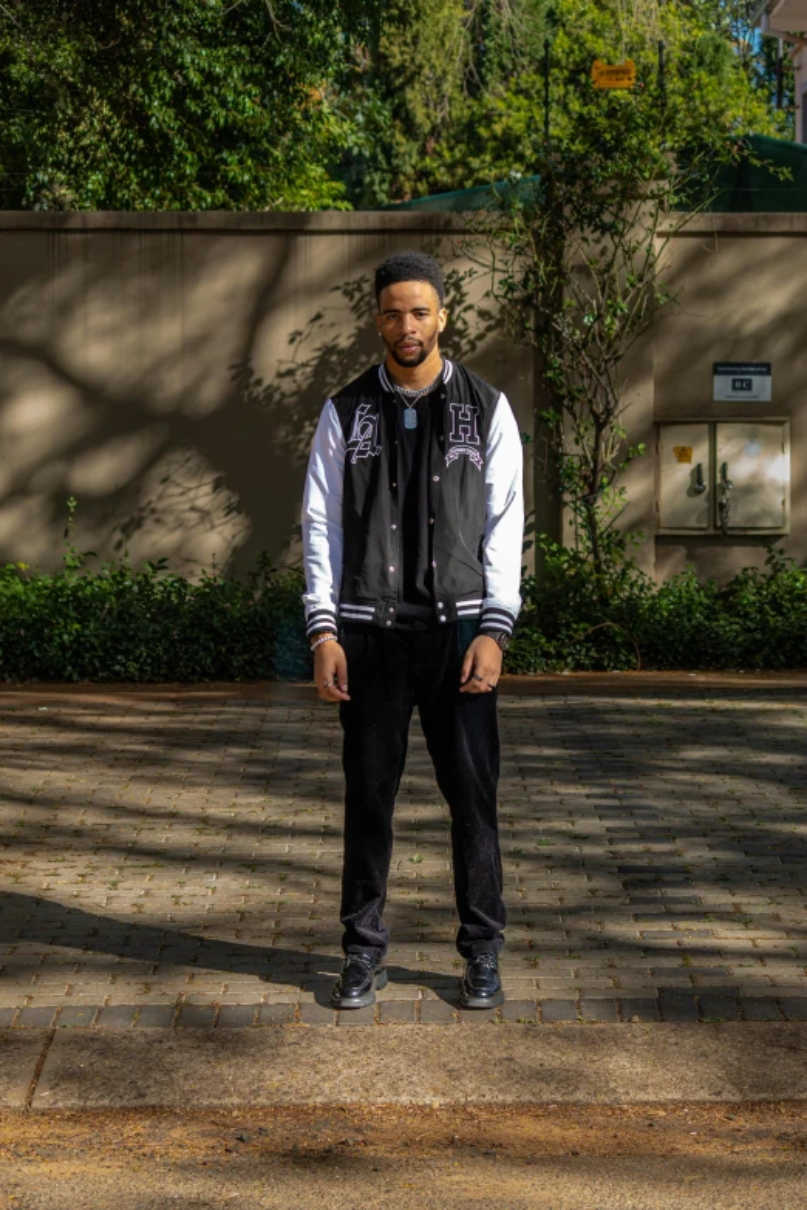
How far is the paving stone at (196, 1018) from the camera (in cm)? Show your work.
Opposite edges: (175, 1018), (216, 1019)
True size ≈ 11.6 cm
Apparent size = √((216 − 175)² + (1019 − 1018)²) = 41 px
Focal length ≈ 1710 px
Distance from the camera = focal length × true size ÷ apparent size = 1710 × 11.6 ÷ 41 = 483.8 cm
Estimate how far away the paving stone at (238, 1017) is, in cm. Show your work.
Opposite edges: (217, 1016), (257, 1015)
True size ≈ 11.4 cm
Apparent size = √((257 − 217)² + (1016 − 1015)²) = 40 px
Distance from the camera = focal length × true size ÷ apparent size = 1710 × 11.4 ÷ 40 = 487.4 cm
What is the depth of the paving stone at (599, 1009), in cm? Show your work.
Opposite edges: (580, 1009), (618, 1009)
True size ≈ 11.0 cm
Apparent size = 618 − 580 = 38 px
Distance from the camera = focal length × true size ÷ apparent size = 1710 × 11.0 ÷ 38 = 495.0 cm
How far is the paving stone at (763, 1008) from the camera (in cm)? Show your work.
Opposite edges: (740, 1008), (781, 1008)
True size ≈ 11.8 cm
Apparent size = 781 − 740 = 41 px
Distance from the camera = focal length × true size ÷ apparent size = 1710 × 11.8 ÷ 41 = 492.1 cm
